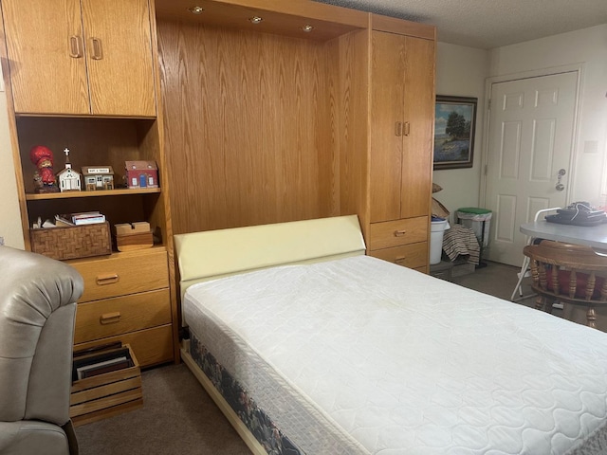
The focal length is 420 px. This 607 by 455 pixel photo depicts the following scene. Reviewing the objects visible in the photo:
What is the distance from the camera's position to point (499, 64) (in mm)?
4516

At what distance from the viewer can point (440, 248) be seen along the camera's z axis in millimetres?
4016

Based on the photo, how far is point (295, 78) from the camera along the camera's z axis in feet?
10.4

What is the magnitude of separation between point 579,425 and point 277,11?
249 cm

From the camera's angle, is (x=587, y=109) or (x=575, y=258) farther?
(x=587, y=109)

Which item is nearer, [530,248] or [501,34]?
[530,248]

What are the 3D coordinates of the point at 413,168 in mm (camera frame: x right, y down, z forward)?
(876, -470, 3365)

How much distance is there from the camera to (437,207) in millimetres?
4266

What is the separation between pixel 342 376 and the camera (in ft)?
4.50

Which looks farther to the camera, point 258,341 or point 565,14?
point 565,14

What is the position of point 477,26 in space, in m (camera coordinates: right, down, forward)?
(1.52, -1.75, 3.70)

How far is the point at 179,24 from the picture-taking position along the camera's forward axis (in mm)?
2688

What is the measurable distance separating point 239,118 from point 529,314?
2165mm

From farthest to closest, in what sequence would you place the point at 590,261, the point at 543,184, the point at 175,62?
the point at 543,184
the point at 175,62
the point at 590,261

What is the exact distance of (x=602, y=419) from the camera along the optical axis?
122 centimetres

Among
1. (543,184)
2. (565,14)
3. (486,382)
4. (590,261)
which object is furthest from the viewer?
(543,184)

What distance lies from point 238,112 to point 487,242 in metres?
3.26

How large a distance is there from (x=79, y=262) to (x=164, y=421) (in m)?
0.93

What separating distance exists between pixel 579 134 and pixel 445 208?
138 cm

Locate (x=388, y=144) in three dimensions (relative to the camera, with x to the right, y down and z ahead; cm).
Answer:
(64, -62, 318)

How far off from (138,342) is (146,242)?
58 centimetres

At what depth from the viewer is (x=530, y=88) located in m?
4.29

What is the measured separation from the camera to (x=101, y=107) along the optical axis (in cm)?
221
